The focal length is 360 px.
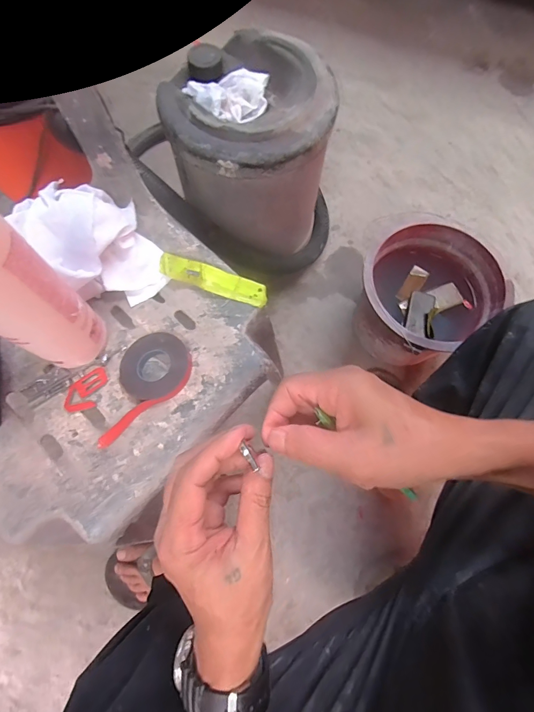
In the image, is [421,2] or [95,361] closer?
[95,361]

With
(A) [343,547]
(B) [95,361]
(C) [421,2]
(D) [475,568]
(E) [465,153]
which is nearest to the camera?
(D) [475,568]

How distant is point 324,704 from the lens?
0.326 m

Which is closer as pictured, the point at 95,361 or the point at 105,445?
the point at 105,445

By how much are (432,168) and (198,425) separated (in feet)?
3.316

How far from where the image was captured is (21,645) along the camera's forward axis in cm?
64.7

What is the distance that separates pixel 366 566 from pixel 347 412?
0.630 metres

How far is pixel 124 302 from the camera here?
472mm

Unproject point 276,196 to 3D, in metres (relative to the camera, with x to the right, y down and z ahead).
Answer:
(0.017, -0.274, 0.622)

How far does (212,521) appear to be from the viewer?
27.0 centimetres

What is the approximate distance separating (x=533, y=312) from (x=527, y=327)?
0.071ft

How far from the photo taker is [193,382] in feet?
1.370

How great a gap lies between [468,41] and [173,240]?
133.8 cm

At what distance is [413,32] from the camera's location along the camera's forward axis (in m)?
1.246

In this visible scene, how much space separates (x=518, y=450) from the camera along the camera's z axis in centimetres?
22.9

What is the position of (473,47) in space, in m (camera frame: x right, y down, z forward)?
(0.655, -0.981, 1.150)

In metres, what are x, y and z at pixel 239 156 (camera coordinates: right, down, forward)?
(-0.041, -0.297, 0.538)

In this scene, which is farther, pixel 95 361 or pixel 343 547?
pixel 343 547

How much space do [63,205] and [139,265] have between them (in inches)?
4.07

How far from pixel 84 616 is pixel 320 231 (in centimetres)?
93.8

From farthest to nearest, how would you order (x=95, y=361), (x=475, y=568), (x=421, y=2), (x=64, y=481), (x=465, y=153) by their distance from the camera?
(x=421, y=2) > (x=465, y=153) > (x=95, y=361) > (x=64, y=481) > (x=475, y=568)

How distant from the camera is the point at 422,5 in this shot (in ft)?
4.167

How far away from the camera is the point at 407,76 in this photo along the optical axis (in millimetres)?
1140
